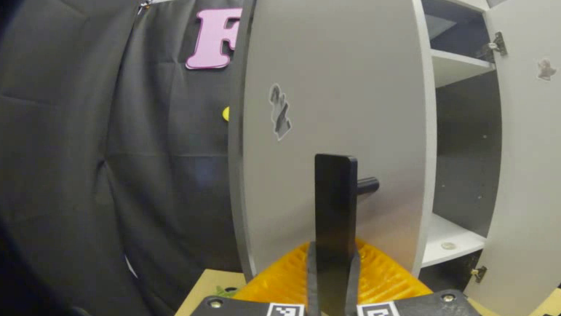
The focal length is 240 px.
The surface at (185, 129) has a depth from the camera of 83 cm.
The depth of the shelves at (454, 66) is 35 cm.
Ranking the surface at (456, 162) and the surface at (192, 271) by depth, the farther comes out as the surface at (192, 271).
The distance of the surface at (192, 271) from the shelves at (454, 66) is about 127 cm.
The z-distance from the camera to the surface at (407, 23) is 10 cm.
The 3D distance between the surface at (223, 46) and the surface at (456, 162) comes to 94 cm.
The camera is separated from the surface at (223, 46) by 82 cm.
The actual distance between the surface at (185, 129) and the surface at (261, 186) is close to 67 cm.
